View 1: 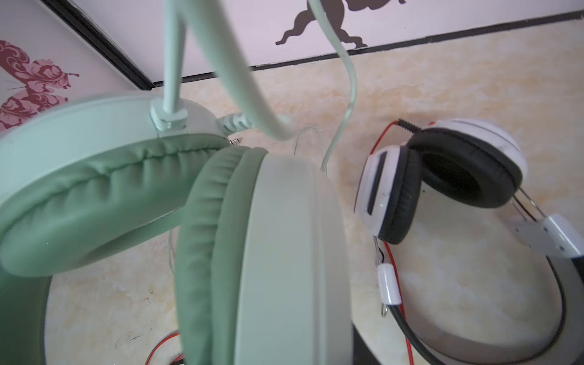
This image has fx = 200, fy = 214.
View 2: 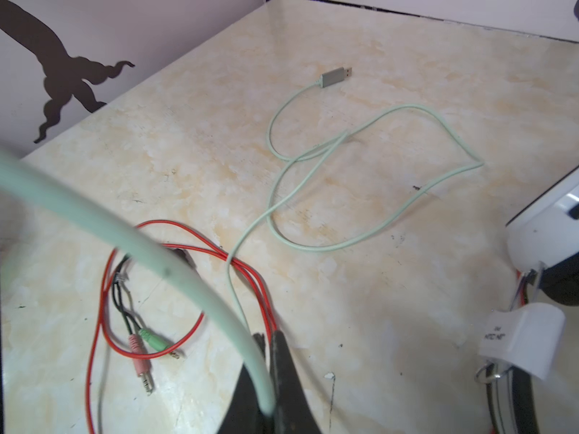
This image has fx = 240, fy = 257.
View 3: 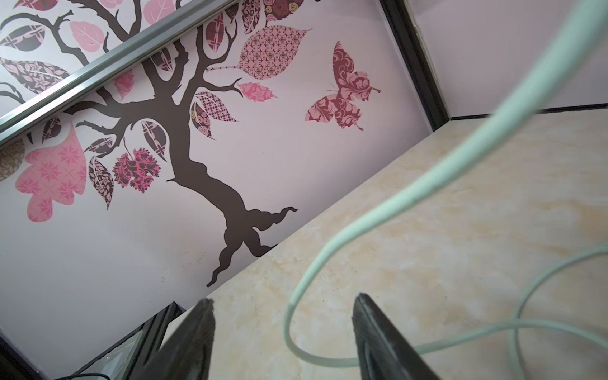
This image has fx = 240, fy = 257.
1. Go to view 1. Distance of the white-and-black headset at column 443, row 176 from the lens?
The camera is 9.5 inches from the white-and-black headset at column 443, row 176.
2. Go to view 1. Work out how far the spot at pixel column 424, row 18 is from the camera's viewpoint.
It's roughly 14.7 inches from the lens.
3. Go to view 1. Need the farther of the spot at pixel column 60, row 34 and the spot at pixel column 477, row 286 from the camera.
I think the spot at pixel column 60, row 34.
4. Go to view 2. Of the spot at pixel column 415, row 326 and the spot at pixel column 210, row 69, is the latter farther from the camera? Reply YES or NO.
YES
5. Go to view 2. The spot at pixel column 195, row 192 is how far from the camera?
About 11.6 inches.
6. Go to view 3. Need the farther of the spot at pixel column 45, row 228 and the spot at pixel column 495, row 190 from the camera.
My answer is the spot at pixel column 45, row 228.
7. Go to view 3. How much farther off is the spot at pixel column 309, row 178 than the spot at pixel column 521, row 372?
That's about 15.1 inches.
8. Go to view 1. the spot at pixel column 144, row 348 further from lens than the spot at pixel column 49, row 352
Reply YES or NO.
NO
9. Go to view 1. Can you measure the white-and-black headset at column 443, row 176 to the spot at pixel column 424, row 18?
Around 12.1 inches.
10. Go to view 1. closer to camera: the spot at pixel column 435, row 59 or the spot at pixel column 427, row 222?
Looks like the spot at pixel column 427, row 222.
